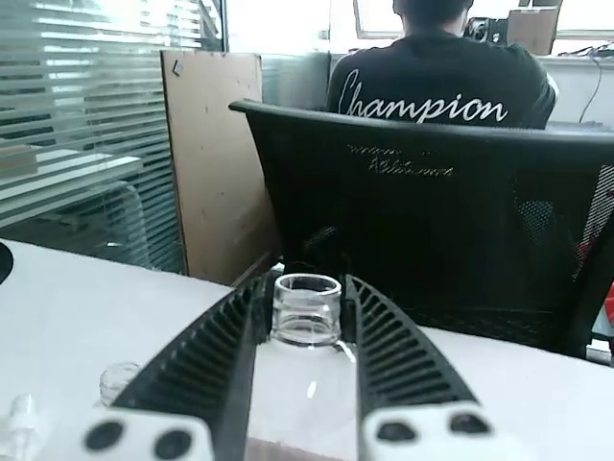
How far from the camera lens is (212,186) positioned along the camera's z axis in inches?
49.13

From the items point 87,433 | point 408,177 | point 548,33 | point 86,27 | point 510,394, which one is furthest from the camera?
point 548,33

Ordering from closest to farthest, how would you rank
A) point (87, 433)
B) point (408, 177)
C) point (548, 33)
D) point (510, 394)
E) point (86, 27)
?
point (87, 433)
point (510, 394)
point (408, 177)
point (86, 27)
point (548, 33)

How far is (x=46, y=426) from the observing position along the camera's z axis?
1.038 feet

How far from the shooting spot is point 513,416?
0.358 metres

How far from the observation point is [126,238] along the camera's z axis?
1104mm

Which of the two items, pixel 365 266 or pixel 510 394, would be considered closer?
pixel 510 394

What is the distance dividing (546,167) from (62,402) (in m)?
0.512

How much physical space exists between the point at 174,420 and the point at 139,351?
14.30 inches

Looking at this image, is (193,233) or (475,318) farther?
(193,233)

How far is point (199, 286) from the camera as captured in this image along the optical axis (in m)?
0.520

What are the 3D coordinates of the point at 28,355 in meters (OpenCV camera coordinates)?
(-0.256, 0.112, 0.387)

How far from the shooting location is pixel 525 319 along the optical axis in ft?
1.939

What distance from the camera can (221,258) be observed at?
52.90 inches

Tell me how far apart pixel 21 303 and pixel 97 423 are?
18.81 inches

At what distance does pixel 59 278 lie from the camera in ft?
1.699

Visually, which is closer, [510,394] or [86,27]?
[510,394]

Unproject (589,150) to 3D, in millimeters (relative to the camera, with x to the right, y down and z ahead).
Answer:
(286, -84, 451)

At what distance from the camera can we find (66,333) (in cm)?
42.1

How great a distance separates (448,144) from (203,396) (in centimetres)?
45.4

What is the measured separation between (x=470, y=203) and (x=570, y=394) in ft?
0.742

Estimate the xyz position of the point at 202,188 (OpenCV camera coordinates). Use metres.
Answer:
(-0.313, -0.118, 1.213)

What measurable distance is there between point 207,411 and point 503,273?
0.548 metres
